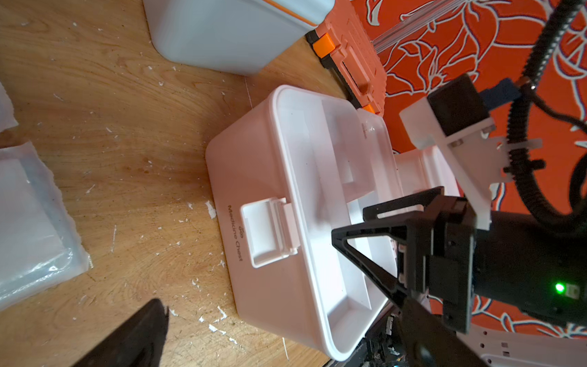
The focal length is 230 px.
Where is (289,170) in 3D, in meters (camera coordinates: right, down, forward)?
(-0.004, -0.010, 0.186)

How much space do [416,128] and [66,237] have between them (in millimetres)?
266

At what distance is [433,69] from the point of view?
72.8 cm

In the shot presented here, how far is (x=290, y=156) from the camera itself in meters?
0.191

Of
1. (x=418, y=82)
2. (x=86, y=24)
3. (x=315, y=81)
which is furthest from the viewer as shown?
(x=418, y=82)

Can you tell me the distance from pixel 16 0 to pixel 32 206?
15.7 cm

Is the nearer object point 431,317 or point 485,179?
point 431,317

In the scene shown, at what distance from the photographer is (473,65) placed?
0.664 meters

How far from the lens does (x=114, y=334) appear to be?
0.072m

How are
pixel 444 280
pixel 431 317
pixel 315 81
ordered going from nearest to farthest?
pixel 431 317, pixel 444 280, pixel 315 81

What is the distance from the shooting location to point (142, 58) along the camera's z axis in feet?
0.780

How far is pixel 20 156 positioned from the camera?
157mm

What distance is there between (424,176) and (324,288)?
0.375 m

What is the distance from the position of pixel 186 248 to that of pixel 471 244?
0.782 feet

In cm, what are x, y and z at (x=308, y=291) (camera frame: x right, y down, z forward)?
(1.1, 8.0, 18.7)

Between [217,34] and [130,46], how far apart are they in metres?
0.091

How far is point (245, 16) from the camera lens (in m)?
0.219

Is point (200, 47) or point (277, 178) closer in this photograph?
point (277, 178)

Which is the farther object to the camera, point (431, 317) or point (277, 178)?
point (277, 178)

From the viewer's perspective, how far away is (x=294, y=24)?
0.250 metres

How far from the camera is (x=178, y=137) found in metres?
0.251

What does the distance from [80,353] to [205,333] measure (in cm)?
9.8

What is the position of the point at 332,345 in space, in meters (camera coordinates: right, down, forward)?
(0.029, 0.114, 0.179)
